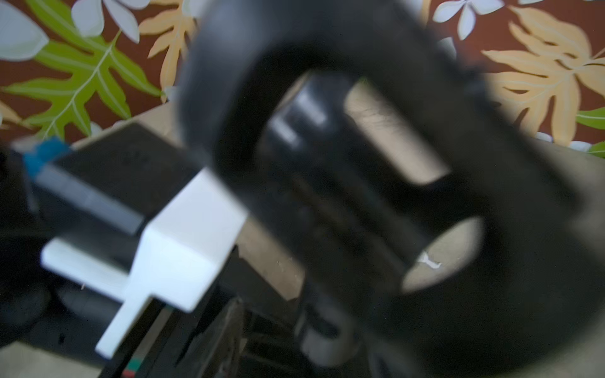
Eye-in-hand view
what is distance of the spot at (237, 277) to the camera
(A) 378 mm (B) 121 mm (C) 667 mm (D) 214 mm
B
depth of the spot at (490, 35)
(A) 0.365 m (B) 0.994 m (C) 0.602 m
A
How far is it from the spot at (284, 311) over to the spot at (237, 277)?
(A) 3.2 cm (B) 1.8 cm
A
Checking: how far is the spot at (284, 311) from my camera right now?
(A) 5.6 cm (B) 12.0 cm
B
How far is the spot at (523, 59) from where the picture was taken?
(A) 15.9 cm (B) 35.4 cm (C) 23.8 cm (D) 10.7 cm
B
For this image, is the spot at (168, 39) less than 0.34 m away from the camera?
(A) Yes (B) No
B
